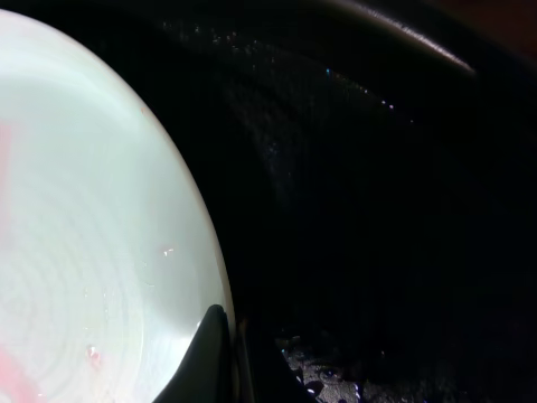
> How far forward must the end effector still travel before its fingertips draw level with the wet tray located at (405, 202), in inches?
0.5
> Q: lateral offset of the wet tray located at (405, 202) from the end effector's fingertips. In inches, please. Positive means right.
+1.9
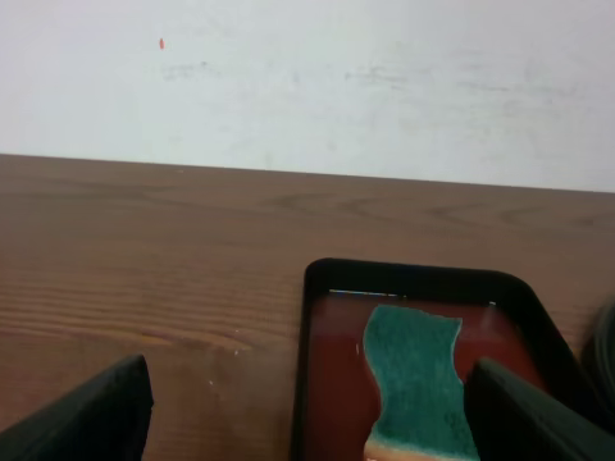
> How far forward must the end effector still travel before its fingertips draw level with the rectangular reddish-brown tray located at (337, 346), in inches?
7.0
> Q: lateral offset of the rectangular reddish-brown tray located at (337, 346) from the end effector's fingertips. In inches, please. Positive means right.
+0.9
